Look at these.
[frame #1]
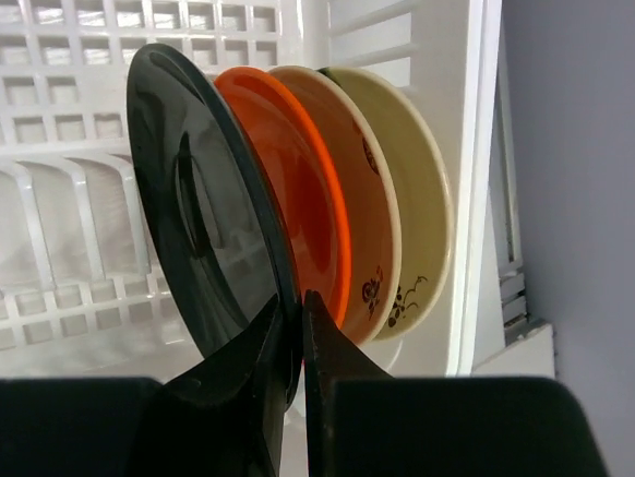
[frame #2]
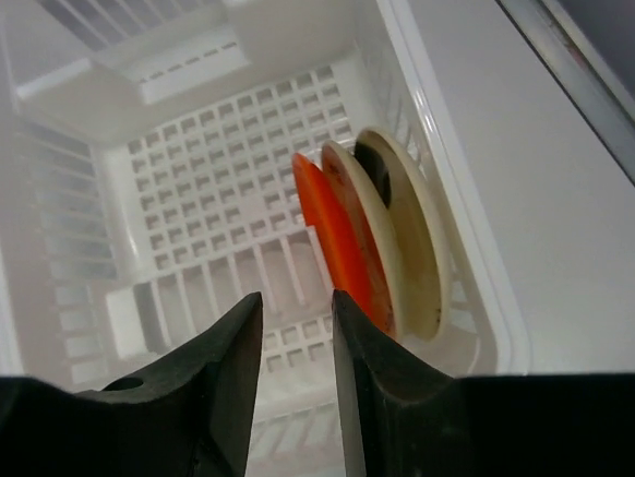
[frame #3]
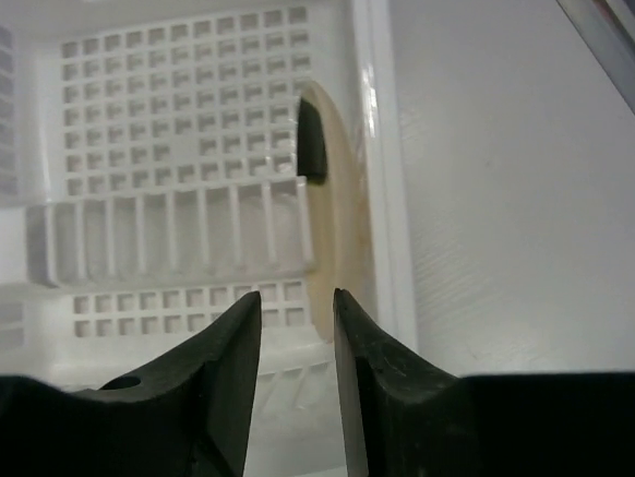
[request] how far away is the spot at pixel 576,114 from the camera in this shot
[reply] 32.8 centimeters
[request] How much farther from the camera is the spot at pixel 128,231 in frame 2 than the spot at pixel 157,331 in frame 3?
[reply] 7.0 centimeters
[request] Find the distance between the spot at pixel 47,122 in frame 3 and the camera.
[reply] 35.7 centimeters
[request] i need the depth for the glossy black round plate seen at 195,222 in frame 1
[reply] 19.6 centimeters
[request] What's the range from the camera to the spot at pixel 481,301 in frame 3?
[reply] 32.4 centimeters
